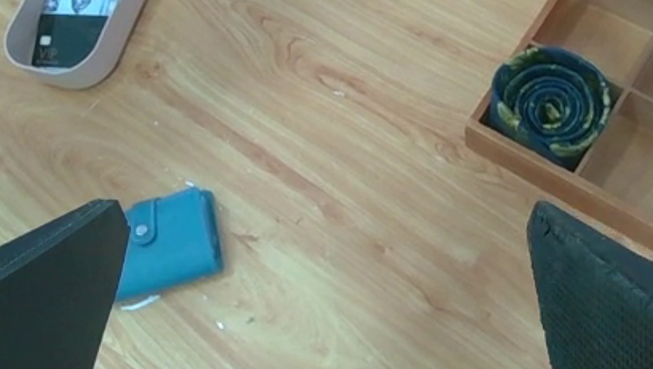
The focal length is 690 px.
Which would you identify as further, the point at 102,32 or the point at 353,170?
the point at 102,32

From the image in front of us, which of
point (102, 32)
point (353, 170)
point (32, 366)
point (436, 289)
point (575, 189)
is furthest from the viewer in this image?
point (102, 32)

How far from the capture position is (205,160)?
610mm

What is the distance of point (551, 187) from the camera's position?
527mm

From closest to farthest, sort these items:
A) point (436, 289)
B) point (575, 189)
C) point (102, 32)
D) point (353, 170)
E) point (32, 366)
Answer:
point (32, 366), point (575, 189), point (436, 289), point (353, 170), point (102, 32)

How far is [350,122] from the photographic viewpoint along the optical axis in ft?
1.953

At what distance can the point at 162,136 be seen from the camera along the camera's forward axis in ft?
2.053

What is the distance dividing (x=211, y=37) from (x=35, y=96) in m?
0.181

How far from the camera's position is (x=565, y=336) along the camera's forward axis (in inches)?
4.85

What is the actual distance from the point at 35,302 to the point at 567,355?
9.0 centimetres

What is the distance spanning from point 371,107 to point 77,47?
290 millimetres

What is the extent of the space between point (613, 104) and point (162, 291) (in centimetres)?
38.7

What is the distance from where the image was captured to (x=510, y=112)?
49.4 centimetres

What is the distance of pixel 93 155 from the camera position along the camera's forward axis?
2.077 ft

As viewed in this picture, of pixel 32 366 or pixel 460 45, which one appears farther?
pixel 460 45

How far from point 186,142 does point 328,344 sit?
0.219 meters

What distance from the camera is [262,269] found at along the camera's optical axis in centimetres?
56.9

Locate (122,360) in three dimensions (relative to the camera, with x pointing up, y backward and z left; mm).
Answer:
(-139, -566, 163)

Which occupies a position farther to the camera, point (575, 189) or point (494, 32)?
point (494, 32)

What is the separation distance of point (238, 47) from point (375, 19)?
5.18 inches

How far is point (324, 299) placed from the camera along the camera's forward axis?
0.551m

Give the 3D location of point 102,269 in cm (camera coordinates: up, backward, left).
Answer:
(-1.7, -14.1, 4.5)

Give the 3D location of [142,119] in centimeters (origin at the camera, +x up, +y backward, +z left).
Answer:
(6.1, -63.6, 16.9)
